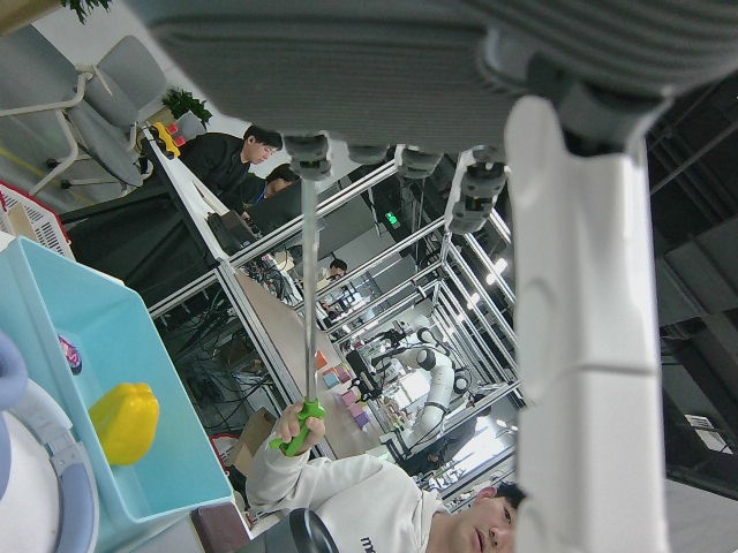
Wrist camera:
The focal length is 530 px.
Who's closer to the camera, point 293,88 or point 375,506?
The closer one is point 293,88.
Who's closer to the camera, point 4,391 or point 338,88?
The closer one is point 338,88.
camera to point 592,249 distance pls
I'd estimate 3.0 in.
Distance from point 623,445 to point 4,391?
Looks like 17.1 in.
